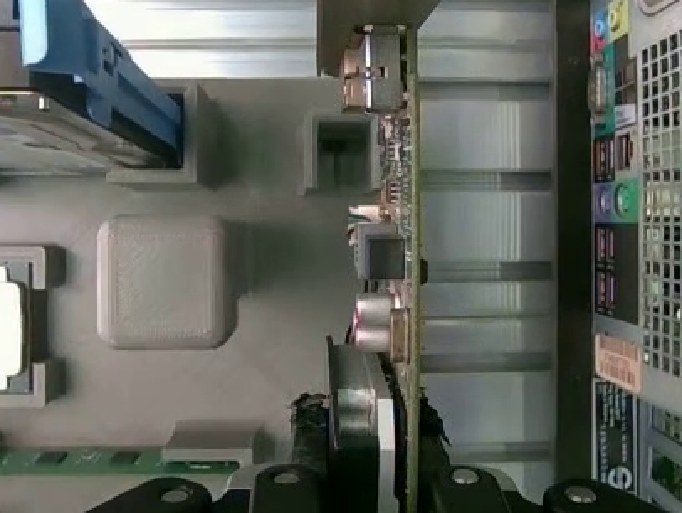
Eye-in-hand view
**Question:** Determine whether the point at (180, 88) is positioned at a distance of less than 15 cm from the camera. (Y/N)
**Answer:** N

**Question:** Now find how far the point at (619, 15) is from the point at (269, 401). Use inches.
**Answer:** 8.1

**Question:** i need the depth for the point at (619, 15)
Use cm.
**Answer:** 24.5

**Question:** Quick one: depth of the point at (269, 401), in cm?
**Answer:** 28.4

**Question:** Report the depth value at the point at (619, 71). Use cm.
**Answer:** 24.8

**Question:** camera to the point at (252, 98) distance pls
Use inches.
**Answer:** 11.0

